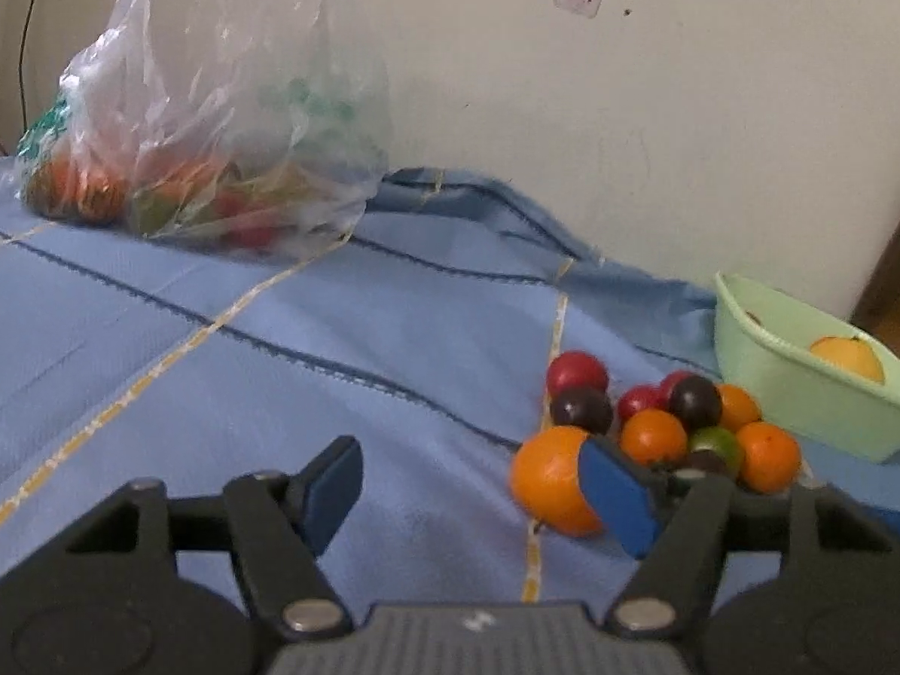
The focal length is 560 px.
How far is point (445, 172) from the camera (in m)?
0.44
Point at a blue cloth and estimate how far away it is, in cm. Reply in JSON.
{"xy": [412, 340], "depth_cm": 27.9}
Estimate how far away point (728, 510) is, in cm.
8.5
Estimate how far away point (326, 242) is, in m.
0.35
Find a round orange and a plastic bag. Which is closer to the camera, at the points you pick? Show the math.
Round orange: pixel (546, 487), depth: about 17.4 cm
Plastic bag: pixel (266, 151), depth: about 31.4 cm
Comparison: 17.4 < 31.4
Answer: round orange
